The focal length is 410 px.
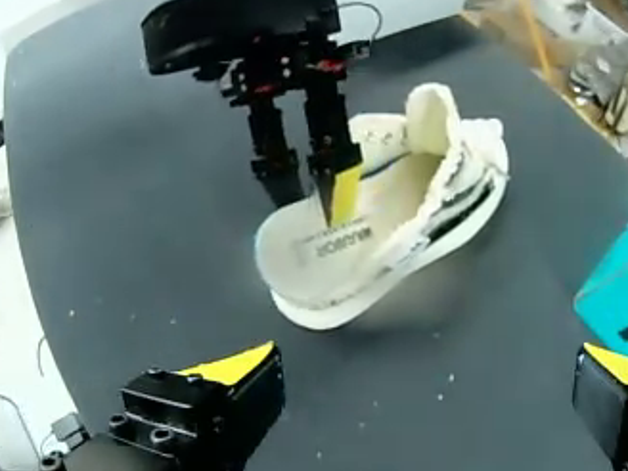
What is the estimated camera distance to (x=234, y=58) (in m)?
0.205

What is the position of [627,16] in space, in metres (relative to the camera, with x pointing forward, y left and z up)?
(1.544, -1.704, 1.290)

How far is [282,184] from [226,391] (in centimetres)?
20.2

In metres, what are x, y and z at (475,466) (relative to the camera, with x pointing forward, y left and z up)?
(0.259, -0.111, -0.183)

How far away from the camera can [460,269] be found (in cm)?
34.3

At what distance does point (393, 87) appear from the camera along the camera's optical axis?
1.501 feet

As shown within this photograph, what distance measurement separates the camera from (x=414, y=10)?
49.8 centimetres

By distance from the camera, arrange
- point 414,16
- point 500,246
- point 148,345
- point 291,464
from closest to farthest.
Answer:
point 291,464, point 148,345, point 500,246, point 414,16

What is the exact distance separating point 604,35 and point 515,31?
0.504 m

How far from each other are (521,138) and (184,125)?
1.280ft

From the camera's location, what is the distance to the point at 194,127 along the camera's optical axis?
409mm

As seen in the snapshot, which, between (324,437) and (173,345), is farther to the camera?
(173,345)

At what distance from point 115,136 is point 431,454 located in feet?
1.395

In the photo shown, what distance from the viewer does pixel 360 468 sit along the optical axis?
26.2 cm

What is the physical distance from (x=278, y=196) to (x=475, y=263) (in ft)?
0.623

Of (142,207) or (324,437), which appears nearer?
(324,437)

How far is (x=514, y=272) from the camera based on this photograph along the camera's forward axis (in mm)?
341

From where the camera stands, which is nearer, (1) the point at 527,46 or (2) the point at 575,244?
(2) the point at 575,244

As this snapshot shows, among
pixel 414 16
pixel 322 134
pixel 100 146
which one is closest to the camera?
pixel 322 134

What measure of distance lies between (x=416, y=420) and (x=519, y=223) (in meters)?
0.224

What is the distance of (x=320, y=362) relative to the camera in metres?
0.301

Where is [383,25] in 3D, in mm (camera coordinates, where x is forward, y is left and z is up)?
(488, -80, 281)

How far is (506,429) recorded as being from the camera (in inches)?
10.71
